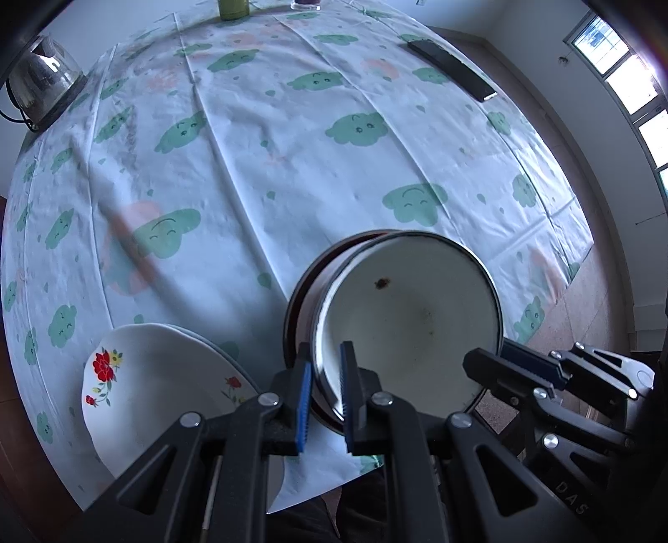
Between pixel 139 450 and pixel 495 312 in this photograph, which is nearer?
pixel 495 312

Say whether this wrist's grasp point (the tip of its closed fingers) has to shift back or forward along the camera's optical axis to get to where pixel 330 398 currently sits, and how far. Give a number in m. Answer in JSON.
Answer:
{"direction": "back", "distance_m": 0.021}

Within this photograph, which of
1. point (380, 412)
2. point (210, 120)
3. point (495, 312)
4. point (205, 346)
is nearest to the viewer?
point (380, 412)

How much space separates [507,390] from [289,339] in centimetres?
11.9

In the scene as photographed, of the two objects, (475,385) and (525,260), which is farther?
(525,260)

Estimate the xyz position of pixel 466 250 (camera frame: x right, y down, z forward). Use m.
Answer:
(0.074, -0.019, 0.120)

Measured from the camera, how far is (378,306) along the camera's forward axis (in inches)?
6.32

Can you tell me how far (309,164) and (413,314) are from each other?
0.155 meters

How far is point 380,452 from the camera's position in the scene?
66 mm

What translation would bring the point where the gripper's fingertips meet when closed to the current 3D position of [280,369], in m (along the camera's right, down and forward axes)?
(-0.035, 0.029, 0.054)

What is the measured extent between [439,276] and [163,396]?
22.7 centimetres

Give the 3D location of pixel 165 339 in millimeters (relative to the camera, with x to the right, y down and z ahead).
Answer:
(-110, 36, 146)

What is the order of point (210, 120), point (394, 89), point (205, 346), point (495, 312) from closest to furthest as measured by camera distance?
point (495, 312), point (205, 346), point (210, 120), point (394, 89)

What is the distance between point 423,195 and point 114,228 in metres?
0.308

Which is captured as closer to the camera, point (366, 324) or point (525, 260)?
point (366, 324)

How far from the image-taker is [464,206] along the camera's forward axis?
0.223 meters

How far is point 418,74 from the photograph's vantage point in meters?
0.251

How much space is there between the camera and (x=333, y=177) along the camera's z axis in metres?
0.212

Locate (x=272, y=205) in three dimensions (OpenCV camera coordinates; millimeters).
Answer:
(-45, -67, 203)

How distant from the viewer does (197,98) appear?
21.4cm

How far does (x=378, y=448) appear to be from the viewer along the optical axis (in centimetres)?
6.5

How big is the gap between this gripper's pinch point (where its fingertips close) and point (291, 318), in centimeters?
2.8

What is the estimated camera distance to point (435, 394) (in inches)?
5.64

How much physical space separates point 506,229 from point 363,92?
0.734 ft

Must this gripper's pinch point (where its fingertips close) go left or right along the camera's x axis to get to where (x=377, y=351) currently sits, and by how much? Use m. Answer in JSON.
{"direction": "right", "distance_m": 0.033}

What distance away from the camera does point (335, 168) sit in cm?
21.4
